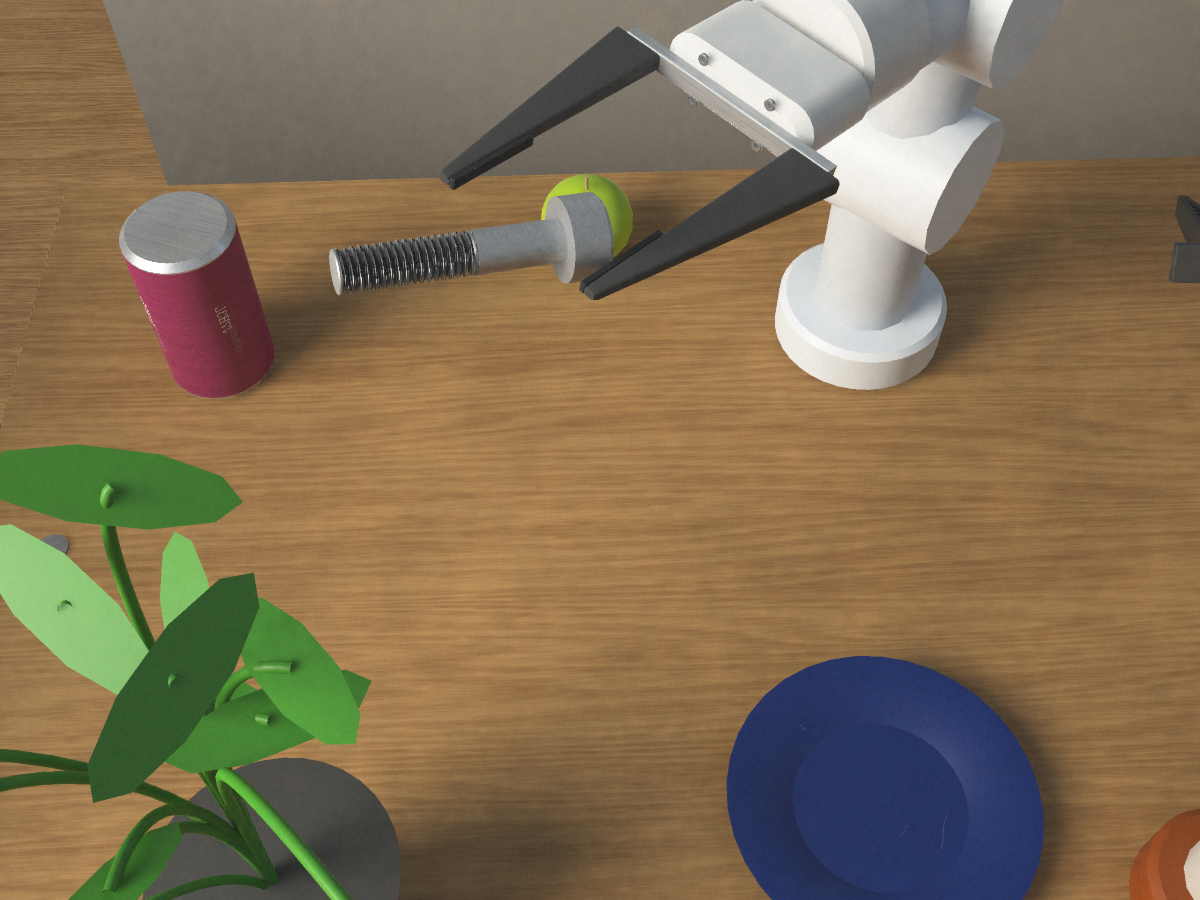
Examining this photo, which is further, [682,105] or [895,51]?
[682,105]

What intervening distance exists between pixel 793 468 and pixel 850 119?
318 mm

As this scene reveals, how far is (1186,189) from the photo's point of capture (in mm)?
956

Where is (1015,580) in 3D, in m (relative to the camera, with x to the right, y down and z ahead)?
(0.239, 0.075, 0.767)

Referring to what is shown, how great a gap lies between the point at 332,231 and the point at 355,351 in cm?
11.3

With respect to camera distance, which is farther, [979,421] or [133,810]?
[979,421]

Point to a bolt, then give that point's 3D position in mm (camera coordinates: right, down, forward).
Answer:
[481, 251], at (-40, -67, 448)

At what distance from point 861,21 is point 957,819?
398mm

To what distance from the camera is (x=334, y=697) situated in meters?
0.383

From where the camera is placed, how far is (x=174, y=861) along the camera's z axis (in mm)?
572

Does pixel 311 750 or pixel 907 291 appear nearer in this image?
pixel 311 750

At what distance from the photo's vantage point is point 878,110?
2.342 feet

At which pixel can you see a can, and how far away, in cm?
(198, 293), 76.4 cm

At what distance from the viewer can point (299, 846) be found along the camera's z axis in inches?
12.94

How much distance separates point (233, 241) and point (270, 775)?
1.054 ft

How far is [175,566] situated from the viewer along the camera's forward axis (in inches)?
19.28

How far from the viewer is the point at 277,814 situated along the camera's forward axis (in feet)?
1.118

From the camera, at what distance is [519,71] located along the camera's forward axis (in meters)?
1.156

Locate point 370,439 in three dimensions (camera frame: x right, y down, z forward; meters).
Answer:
(-0.142, -0.007, 0.826)
